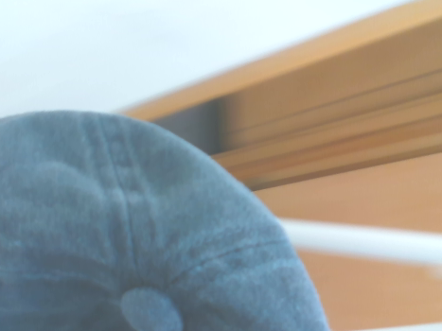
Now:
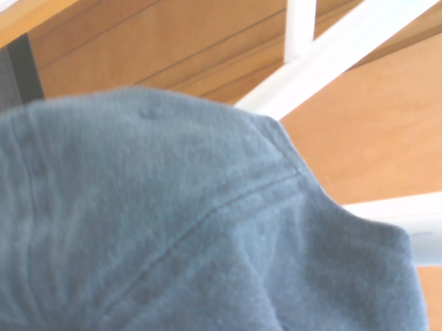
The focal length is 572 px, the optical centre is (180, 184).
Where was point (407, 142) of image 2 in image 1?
out of view
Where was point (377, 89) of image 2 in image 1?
out of view
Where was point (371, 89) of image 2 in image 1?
out of view
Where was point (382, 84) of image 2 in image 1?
out of view
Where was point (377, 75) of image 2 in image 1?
out of view
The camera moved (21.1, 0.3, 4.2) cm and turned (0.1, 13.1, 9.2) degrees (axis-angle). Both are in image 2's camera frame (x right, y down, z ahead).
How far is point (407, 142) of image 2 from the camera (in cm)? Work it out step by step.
In image 1: out of view, so can't triangulate
Depth ≈ 163.8 cm
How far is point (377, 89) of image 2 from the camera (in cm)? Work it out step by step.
In image 1: out of view, so can't triangulate
Depth ≈ 166.3 cm
